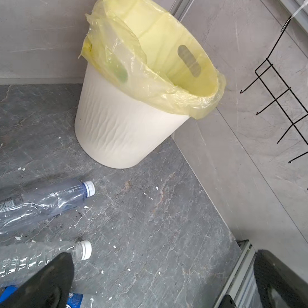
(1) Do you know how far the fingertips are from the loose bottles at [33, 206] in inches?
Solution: Around 12.9 inches
